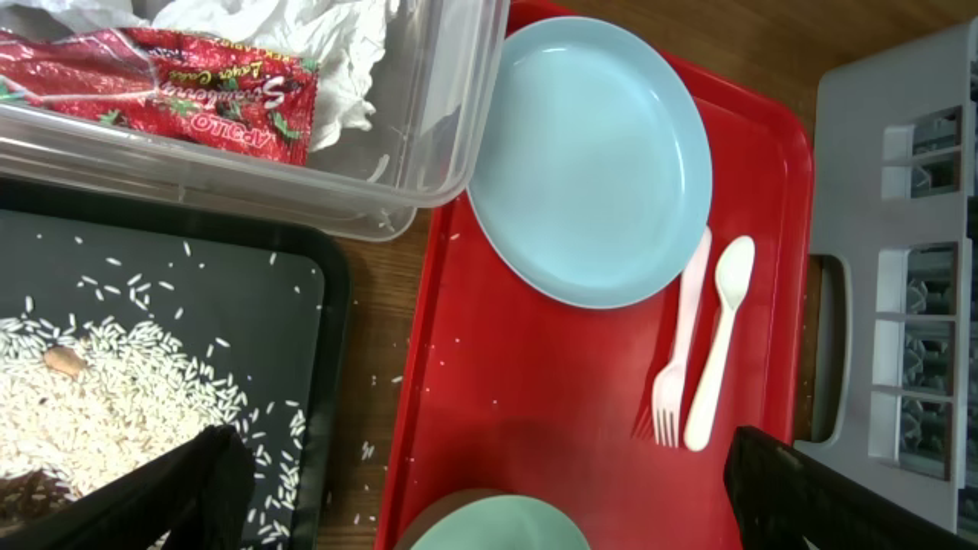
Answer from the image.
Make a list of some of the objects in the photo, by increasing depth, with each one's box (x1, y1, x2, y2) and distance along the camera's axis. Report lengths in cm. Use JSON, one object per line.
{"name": "red snack wrapper", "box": [0, 28, 316, 165], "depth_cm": 22.0}
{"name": "black tray", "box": [0, 177, 351, 548], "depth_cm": 25.9}
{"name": "clear plastic container", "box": [0, 0, 509, 241], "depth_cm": 26.7}
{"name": "red tray", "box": [376, 55, 813, 550], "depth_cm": 30.3}
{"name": "light blue plate", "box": [469, 17, 712, 309], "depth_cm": 32.9}
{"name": "white plastic fork", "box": [653, 228, 712, 448], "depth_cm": 33.9}
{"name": "gray plastic crate", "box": [796, 20, 978, 533], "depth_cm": 34.5}
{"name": "white plastic spoon", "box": [685, 237, 755, 451], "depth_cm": 36.1}

